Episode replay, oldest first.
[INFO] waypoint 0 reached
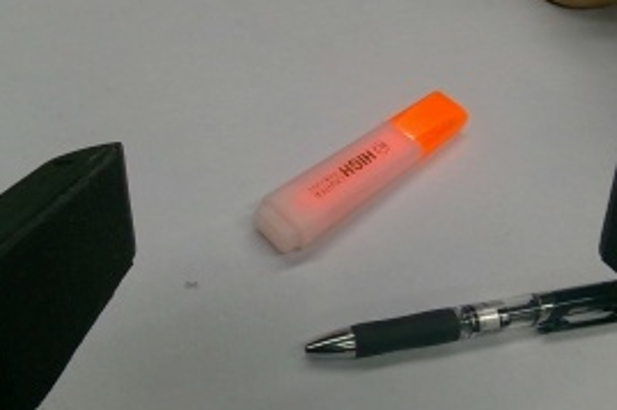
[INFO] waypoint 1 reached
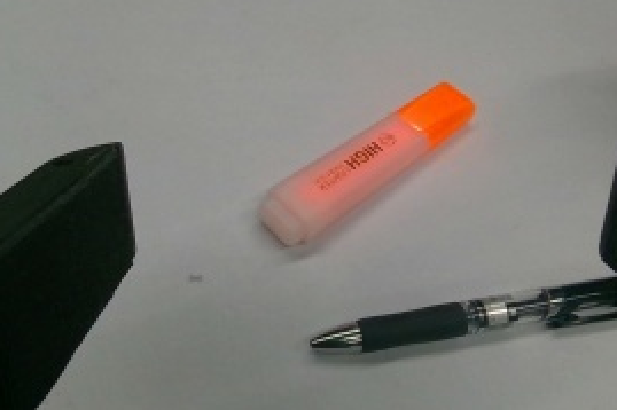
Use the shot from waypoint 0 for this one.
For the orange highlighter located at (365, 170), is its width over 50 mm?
no

